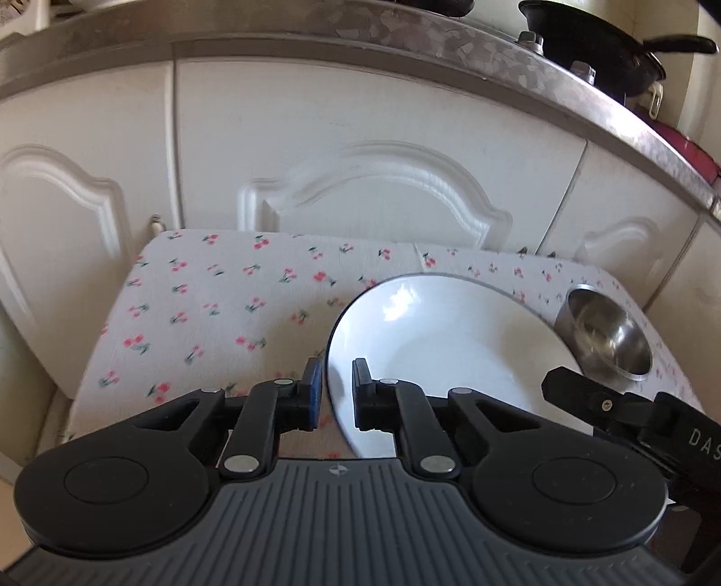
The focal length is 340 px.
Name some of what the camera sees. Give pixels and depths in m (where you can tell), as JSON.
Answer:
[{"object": "cherry-print cloth", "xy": [216, 307], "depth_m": 0.196}, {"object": "black pan", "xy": [600, 50]}, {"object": "bowl", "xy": [604, 334], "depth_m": 0.211}, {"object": "white plate", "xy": [451, 343]}]

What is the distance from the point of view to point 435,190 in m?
0.27

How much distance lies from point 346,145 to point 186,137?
0.410 ft

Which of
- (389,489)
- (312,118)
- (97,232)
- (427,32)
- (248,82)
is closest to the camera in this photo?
(389,489)

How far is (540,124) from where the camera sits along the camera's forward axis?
0.23 m

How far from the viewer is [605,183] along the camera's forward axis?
0.879 feet

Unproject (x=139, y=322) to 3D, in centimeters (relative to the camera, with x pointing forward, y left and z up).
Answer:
(17.3, 12.3, -2.4)

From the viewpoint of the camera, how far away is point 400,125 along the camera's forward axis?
0.23 metres

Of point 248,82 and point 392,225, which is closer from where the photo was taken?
point 248,82

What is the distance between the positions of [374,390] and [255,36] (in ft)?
0.70

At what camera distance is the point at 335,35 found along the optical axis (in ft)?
0.56

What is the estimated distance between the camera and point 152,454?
2.21 inches

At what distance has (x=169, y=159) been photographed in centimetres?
23.0

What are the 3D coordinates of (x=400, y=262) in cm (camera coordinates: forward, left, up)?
(26.6, -4.4, 1.7)

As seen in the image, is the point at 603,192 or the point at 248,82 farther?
the point at 603,192

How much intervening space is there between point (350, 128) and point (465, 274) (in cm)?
14.9

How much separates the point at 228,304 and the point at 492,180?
0.24 m

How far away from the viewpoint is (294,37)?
0.17m
